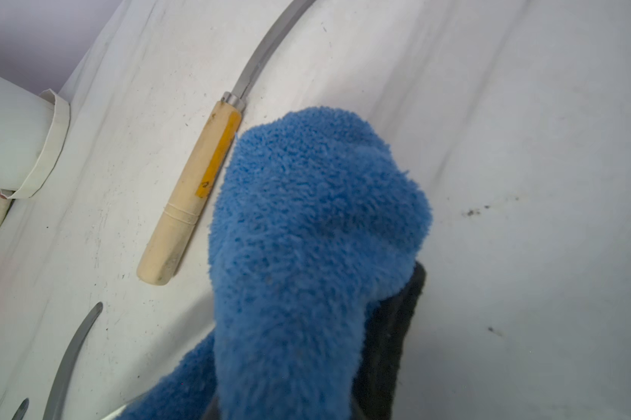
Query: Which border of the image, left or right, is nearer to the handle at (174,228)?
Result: left
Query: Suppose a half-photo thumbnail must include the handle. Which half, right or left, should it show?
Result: left
